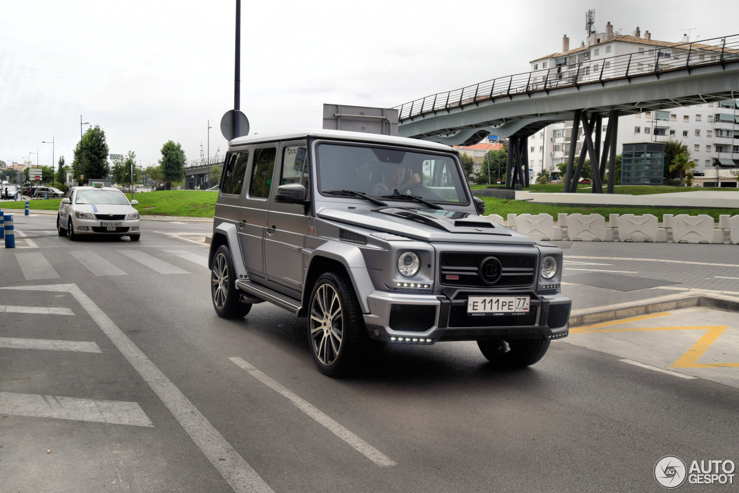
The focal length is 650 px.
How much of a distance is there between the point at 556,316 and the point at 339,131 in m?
2.63

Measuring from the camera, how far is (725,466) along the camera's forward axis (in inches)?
146

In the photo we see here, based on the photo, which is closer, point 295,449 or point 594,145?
point 295,449

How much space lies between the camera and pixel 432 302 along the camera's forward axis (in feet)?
15.1

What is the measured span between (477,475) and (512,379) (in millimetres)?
2058

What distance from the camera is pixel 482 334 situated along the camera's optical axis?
188 inches

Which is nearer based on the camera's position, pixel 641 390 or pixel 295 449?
pixel 295 449

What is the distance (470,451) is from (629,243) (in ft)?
58.4

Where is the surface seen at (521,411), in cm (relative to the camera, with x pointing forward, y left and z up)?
(457, -107, -117)

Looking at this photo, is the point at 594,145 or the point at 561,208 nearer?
the point at 561,208

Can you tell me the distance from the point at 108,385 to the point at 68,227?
1511 cm

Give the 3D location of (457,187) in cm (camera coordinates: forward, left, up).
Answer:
(645, -88, 59)

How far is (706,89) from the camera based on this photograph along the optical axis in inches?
1273

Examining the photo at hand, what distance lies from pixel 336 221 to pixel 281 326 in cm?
238

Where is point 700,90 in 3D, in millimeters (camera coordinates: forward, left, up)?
(32531, -16648, 7866)

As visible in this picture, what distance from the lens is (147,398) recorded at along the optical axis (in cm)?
467

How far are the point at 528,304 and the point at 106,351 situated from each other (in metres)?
3.83

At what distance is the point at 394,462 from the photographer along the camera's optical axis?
3.62m

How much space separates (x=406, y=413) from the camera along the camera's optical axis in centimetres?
446

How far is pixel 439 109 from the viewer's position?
46.5 meters

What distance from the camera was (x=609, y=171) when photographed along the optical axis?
134 feet

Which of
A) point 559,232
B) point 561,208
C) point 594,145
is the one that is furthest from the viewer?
point 594,145

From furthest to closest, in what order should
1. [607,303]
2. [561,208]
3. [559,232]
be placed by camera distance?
[561,208] > [559,232] > [607,303]
